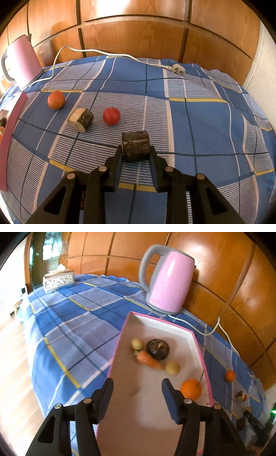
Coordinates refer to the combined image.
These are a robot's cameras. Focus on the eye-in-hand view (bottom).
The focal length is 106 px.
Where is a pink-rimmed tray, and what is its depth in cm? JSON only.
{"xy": [184, 358], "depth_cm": 23.1}
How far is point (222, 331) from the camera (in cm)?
38.0
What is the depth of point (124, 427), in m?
0.12
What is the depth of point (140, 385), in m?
0.17
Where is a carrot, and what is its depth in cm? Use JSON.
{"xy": [148, 361], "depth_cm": 18.5}
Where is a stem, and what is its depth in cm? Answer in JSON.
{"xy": [201, 376], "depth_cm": 18.2}
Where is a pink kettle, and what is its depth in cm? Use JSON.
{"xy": [168, 282], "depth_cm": 26.7}
